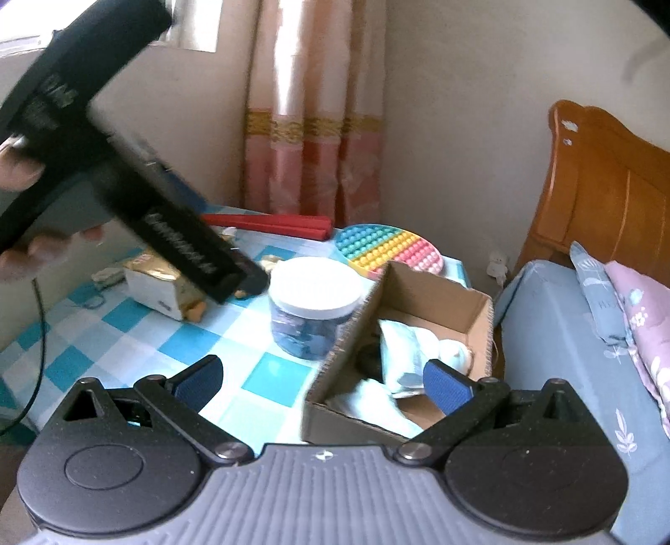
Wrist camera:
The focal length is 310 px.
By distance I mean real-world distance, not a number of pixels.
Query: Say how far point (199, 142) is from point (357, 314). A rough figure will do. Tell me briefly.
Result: Approximately 511 mm.
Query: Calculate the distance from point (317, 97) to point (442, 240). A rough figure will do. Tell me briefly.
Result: 786 mm
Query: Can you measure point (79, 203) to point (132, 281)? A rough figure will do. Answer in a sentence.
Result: It's about 263 mm.
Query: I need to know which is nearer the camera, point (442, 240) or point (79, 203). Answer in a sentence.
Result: Point (79, 203) is nearer the lens.
